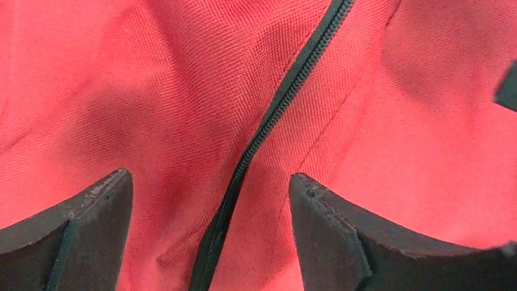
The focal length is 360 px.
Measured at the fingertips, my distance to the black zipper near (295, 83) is 5 cm.
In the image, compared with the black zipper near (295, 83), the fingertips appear lower.
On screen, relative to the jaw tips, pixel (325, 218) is lower.
